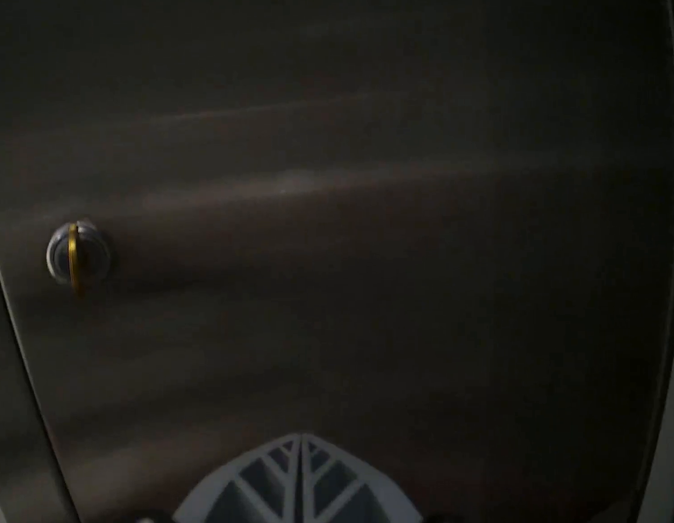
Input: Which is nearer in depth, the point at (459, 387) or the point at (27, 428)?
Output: the point at (27, 428)
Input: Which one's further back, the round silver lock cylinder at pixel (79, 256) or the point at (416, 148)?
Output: the point at (416, 148)
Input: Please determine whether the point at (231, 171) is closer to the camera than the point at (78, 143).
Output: no
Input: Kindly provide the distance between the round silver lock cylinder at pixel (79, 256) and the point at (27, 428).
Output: 6.4 centimeters
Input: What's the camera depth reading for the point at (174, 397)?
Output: 15.1 centimeters
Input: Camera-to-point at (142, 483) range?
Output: 14.9 centimeters
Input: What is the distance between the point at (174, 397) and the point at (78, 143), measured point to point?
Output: 9.3 centimeters
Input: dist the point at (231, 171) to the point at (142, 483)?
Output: 12.2 centimeters
